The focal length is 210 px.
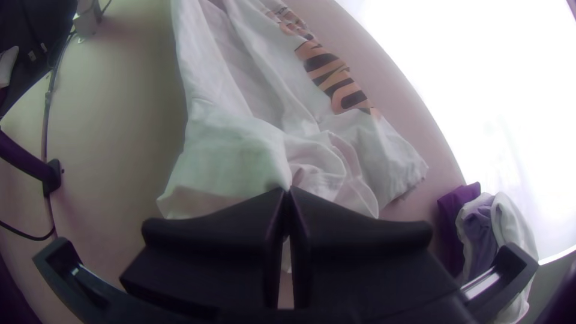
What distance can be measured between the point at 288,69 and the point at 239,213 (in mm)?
293

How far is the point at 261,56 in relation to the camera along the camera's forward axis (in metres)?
0.314

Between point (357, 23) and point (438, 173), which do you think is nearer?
point (438, 173)

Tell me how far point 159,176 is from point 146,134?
0.059 metres

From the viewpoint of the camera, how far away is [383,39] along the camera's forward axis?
525 millimetres

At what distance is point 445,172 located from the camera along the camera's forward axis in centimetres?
35.2

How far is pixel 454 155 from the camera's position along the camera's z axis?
39.3 cm

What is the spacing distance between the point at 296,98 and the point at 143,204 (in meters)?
0.247

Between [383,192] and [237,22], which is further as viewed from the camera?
[237,22]

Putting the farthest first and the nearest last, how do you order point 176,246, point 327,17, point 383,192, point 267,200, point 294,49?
1. point 327,17
2. point 294,49
3. point 383,192
4. point 267,200
5. point 176,246

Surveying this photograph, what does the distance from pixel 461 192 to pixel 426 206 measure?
0.300ft

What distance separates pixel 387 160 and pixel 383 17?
519 millimetres

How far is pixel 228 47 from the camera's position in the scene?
31.2 cm

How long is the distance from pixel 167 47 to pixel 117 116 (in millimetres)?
146

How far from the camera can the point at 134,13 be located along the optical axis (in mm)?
295

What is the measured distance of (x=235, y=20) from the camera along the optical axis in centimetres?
34.0

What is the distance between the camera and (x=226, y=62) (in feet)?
0.971

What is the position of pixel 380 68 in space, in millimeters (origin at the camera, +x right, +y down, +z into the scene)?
(212, -158, 422)

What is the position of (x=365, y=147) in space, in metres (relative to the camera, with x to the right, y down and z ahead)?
(0.102, 0.014, 0.259)

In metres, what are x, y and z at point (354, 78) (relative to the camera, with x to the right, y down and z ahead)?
(0.127, -0.114, 0.373)

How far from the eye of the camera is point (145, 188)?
7.57 inches

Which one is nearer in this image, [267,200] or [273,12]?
[267,200]

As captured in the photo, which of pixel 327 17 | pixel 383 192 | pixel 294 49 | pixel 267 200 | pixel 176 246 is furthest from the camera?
pixel 327 17
